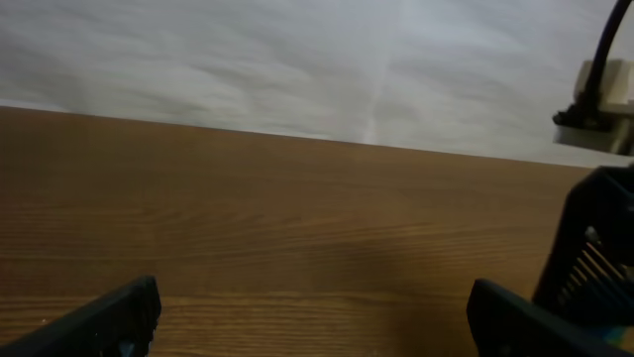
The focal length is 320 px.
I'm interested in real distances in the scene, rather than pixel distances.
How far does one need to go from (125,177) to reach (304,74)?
342 mm

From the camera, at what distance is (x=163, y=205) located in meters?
0.385

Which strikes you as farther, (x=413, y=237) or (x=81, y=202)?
(x=413, y=237)

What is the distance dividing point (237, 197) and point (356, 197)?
0.576 feet

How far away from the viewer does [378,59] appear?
0.591 m

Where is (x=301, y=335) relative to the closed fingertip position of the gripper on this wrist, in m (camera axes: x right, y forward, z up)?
(-0.008, 0.178, -0.099)

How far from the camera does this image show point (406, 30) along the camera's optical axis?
1.867 feet

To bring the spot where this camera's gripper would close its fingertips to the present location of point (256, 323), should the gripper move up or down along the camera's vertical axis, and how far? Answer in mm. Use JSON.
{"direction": "down", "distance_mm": 89}

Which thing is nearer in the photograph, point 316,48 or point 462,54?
point 316,48

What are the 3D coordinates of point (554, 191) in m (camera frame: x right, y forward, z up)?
(0.492, 0.643, -0.026)

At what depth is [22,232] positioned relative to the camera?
311mm

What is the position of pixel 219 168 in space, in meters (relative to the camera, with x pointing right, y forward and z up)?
(-0.139, 0.484, 0.017)

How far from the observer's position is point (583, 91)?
195mm

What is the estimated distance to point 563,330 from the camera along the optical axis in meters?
0.066

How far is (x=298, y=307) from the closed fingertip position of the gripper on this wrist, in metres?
0.219

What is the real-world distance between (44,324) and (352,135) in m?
0.551

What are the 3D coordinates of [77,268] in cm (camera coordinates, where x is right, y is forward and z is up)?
(-21.2, 28.9, -8.1)

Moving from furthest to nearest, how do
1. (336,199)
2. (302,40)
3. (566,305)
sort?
(302,40)
(336,199)
(566,305)

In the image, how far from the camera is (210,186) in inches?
17.28

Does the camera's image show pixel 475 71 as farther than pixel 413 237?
Yes

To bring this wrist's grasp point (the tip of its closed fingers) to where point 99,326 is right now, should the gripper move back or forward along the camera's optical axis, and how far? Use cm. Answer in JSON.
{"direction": "back", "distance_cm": 2.2}

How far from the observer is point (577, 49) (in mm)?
635

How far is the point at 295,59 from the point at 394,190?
0.941 feet

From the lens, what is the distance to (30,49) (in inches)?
19.41

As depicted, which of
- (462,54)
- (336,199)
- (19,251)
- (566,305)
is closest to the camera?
(566,305)

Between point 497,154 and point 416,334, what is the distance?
0.600 metres

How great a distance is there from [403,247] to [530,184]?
418 mm
